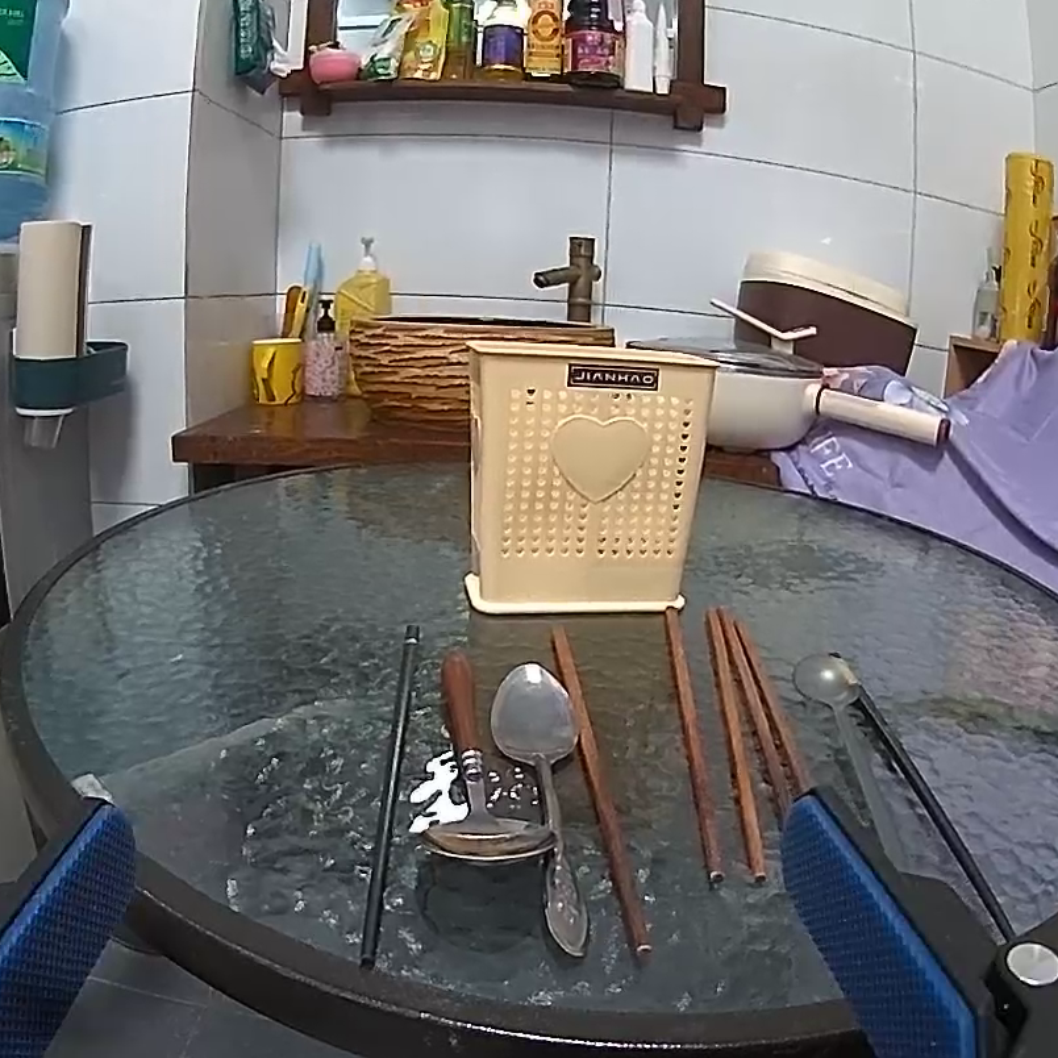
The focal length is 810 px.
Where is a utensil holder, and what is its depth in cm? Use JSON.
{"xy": [584, 479], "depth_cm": 45.8}
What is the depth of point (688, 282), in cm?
134.4
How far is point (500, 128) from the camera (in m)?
1.280
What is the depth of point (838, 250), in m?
1.295
